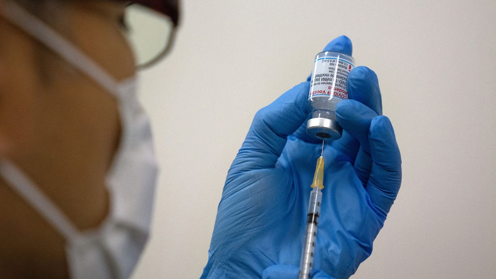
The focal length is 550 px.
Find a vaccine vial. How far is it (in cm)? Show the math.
Location: (327, 93)
Edges: (320, 138), (334, 52)
Size in the image = √((334 - 320)² + (138 - 52)²) = 87 px
Real size ≈ 5.1 cm
Distance from the camera = focal length × real size / size in the image = 550 × 5.1 / 87 = 32.2 cm
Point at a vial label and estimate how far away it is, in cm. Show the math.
Location: (330, 77)
Edges: (309, 99), (343, 59)
Size in the image = √((343 - 309)² + (99 - 59)²) = 52 px
Real size ≈ 3.1 cm
Distance from the camera = focal length × real size / size in the image = 550 × 3.1 / 52 = 32.8 cm
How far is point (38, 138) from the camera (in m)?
0.215
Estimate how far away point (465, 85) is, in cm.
41.3
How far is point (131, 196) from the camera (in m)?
0.241
